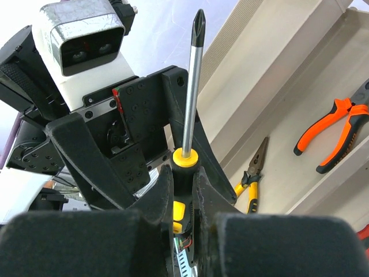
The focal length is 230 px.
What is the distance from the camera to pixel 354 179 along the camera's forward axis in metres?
0.36

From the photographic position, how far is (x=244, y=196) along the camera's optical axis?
0.38 meters

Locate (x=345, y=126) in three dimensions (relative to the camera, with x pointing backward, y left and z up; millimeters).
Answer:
(-277, -198, 19)

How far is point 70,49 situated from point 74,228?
0.12 metres

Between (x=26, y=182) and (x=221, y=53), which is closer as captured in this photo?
(x=26, y=182)

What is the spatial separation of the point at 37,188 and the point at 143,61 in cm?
41.1

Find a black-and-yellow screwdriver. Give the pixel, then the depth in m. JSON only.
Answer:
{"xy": [193, 86], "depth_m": 0.107}

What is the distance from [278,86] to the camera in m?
0.31

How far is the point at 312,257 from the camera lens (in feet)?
0.10

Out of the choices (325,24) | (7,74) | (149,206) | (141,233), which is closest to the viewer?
(141,233)

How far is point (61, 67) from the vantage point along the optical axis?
139 mm

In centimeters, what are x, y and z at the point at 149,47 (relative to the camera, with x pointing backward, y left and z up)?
(-57.0, 9.4, 23.8)

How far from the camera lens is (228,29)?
0.41m

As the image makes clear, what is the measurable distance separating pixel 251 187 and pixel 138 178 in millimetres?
218

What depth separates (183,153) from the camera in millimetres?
126

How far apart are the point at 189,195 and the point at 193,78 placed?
0.171 ft

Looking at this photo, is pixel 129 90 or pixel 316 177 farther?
pixel 316 177

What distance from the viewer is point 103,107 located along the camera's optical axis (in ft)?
0.54
